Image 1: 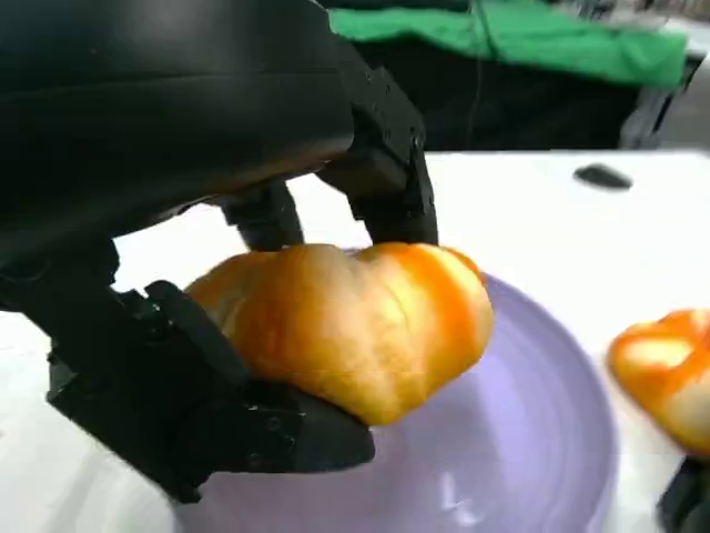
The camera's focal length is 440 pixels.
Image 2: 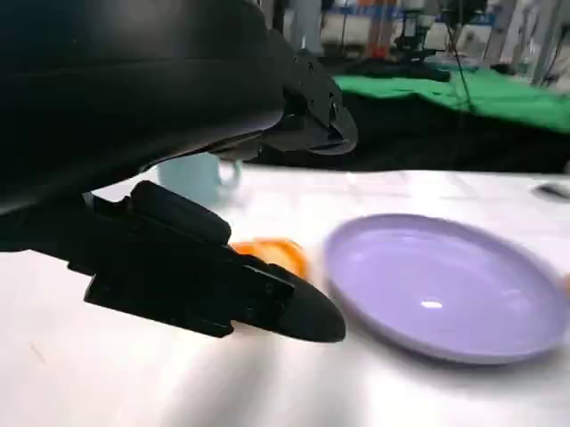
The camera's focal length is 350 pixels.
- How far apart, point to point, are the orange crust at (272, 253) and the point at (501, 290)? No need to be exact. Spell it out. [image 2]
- twenty-one centimetres
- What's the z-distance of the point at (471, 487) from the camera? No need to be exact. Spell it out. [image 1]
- eighteen centimetres
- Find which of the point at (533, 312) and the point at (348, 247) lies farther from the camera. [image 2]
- the point at (348, 247)
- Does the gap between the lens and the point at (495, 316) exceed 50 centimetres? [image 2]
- no
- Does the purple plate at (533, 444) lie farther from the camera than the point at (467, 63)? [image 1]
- no
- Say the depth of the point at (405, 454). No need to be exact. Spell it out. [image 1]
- nineteen centimetres
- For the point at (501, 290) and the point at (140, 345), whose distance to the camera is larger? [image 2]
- the point at (501, 290)
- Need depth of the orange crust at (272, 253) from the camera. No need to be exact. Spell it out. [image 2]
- twenty-eight centimetres
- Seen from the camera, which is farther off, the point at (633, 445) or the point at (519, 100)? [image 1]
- the point at (519, 100)
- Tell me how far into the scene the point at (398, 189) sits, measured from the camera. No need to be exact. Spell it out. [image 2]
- fifty-two centimetres
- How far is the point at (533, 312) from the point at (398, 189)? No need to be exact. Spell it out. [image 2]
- twenty-seven centimetres
